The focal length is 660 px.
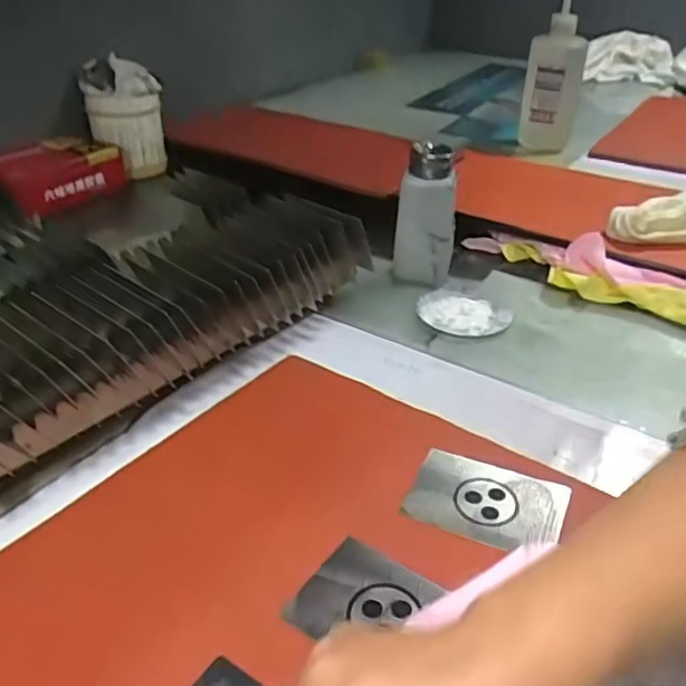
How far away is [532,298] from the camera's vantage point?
635 mm

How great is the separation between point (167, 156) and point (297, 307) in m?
0.534

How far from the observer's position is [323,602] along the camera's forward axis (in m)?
0.335

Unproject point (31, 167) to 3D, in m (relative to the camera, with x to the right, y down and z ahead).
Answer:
(-0.364, -0.206, 0.774)

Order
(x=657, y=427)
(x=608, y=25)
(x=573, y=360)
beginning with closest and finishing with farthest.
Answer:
(x=657, y=427)
(x=573, y=360)
(x=608, y=25)

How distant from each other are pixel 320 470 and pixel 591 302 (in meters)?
0.355

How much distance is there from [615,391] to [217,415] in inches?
11.92

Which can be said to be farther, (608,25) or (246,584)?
(608,25)

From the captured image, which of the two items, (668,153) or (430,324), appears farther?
(668,153)

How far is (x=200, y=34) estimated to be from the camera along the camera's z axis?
4.960ft

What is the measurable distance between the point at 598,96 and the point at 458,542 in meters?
1.236

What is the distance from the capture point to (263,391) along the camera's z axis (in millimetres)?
492

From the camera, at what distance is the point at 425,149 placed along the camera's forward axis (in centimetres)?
60.1

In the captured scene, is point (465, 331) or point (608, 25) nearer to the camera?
point (465, 331)

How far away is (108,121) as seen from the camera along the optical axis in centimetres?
88.3

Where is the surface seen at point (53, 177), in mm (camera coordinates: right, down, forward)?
(-349, -200, 797)

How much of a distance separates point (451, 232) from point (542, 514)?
0.315 metres

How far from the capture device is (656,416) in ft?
1.559

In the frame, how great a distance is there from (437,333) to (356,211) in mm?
245

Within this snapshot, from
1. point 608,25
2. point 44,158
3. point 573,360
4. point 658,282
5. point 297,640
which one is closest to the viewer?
point 297,640

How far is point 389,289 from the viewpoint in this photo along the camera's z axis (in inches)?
25.66

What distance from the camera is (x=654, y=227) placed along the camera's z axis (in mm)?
655

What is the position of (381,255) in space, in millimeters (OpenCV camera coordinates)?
(43, -97, 732)
